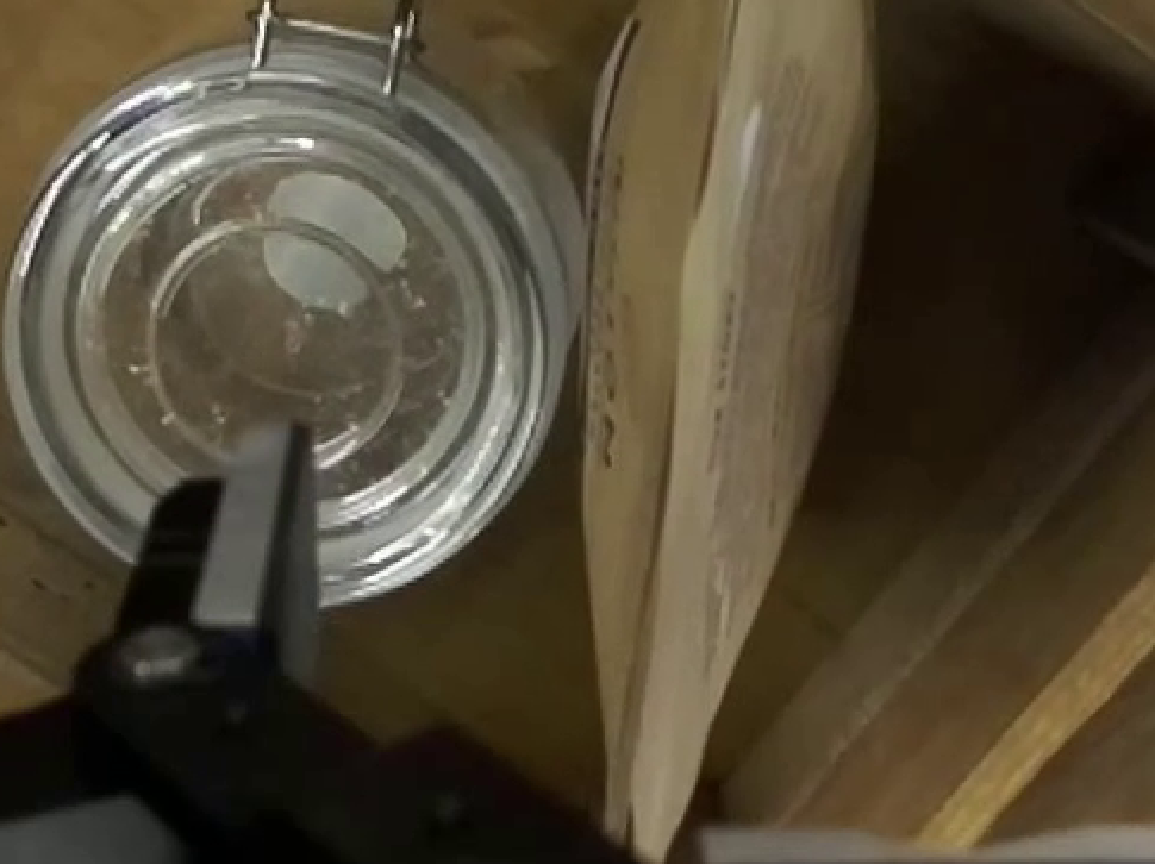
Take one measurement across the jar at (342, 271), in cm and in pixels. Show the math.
Physical size ≈ 10.0 cm
Opposite edges: (73, 512), (515, 117)
Size in pixels = sqrt((515 - 73)^2 + (512 - 117)^2) = 593 px
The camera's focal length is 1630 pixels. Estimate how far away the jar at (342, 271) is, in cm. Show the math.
Depth = focal length * physical size / size in pixels = 1630 * 10.0 / 593 = 27.5 cm
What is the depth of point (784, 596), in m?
0.376
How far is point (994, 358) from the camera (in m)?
0.363
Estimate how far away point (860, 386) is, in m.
0.366
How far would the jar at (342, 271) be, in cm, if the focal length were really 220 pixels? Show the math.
Depth = focal length * physical size / size in pixels = 220 * 10.0 / 593 = 3.7 cm
